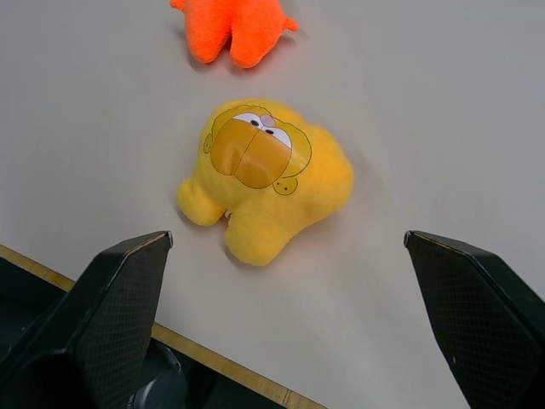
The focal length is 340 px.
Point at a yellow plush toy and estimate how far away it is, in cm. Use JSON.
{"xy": [271, 169], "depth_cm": 19.4}
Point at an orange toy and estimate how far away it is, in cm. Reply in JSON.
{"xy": [256, 23], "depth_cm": 27.2}
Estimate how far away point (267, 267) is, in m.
0.236
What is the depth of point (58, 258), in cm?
25.8
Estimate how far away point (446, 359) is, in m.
0.084
